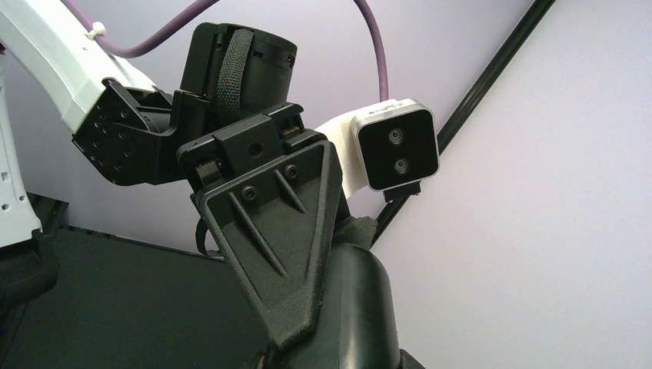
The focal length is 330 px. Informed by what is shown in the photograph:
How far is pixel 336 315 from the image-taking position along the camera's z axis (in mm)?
92

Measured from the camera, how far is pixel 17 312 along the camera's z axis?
422mm

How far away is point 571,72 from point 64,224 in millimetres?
1100

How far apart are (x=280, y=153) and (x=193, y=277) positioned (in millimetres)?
584

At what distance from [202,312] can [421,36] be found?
732 millimetres

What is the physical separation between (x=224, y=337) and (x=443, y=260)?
1.696ft

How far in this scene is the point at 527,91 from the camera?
78.3cm

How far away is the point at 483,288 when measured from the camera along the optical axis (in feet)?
2.309

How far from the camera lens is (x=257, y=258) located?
11.0cm

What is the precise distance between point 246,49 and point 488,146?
757 millimetres

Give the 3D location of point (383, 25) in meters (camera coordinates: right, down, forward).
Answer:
(0.129, -0.338, 0.699)

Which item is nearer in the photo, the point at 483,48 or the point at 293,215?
the point at 293,215

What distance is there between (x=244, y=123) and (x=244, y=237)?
0.209 feet

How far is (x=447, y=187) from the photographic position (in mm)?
859

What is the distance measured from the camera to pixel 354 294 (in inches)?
3.88

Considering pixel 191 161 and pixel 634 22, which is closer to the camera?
pixel 191 161

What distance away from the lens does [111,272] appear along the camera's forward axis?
0.556 m

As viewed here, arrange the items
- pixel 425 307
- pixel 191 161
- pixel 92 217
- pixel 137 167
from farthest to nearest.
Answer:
pixel 425 307
pixel 92 217
pixel 137 167
pixel 191 161

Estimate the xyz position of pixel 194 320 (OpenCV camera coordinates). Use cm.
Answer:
(-22.0, 23.1, 56.9)

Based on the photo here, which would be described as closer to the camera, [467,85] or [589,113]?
[589,113]

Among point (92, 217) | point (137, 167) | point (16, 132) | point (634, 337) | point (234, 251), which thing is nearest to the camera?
point (234, 251)

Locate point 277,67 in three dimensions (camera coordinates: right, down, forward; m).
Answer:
(-0.029, -0.078, 0.218)

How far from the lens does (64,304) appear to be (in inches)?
18.31
